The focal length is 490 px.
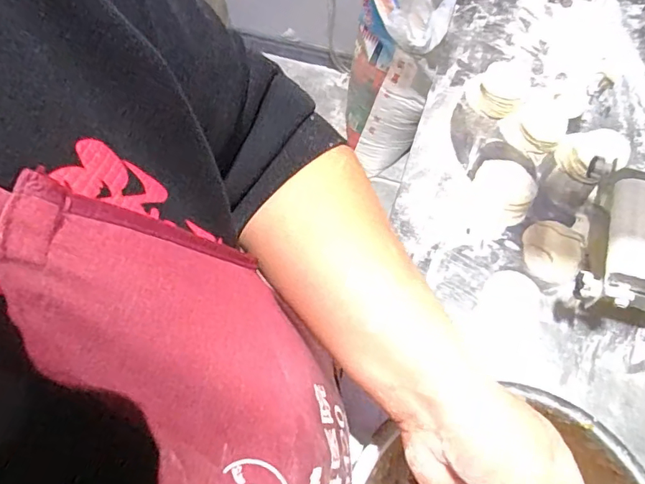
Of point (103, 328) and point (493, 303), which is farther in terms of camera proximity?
point (493, 303)

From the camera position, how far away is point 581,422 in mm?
436

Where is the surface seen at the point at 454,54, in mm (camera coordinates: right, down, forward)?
(213, -301, 778)

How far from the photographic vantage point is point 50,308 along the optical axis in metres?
0.164

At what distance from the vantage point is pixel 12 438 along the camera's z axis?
0.156 meters

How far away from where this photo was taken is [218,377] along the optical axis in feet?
0.730

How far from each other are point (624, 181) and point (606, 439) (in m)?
0.287

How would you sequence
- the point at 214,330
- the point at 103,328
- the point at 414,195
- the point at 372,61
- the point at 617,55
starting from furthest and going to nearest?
the point at 372,61 → the point at 617,55 → the point at 414,195 → the point at 214,330 → the point at 103,328

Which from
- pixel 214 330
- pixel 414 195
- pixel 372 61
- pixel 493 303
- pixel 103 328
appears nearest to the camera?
pixel 103 328

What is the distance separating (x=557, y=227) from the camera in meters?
0.636

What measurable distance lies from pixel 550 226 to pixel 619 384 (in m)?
0.212

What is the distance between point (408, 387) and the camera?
27.4cm

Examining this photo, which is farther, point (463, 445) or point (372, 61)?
point (372, 61)

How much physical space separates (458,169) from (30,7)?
1.939 feet

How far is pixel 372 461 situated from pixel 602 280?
299mm

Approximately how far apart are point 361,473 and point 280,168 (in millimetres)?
287

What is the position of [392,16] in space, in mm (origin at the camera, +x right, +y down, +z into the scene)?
(156, -500, 1087)

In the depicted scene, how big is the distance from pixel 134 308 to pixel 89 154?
2.25 inches

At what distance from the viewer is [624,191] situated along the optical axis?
0.533 metres

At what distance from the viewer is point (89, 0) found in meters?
0.174

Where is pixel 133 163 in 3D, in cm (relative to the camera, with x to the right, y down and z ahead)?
(-7.2, -3.0, 19.7)

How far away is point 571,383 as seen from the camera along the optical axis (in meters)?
0.548
